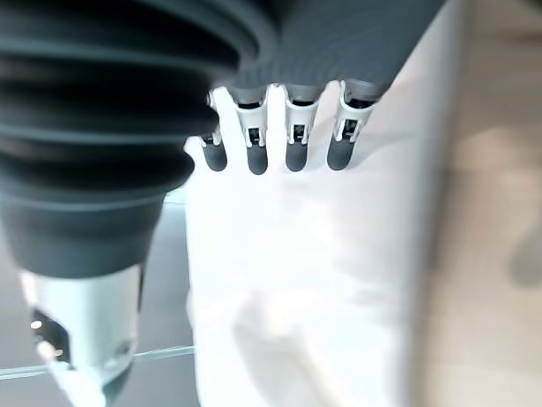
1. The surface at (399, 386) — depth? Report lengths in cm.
about 16.4 cm
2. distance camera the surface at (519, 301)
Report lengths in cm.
about 13.7 cm
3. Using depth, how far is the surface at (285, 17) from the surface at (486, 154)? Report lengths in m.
about 0.129 m
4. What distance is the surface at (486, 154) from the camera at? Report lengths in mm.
about 142 mm
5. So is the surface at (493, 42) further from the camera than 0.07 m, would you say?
yes
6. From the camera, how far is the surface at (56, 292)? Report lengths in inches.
about 2.4 in
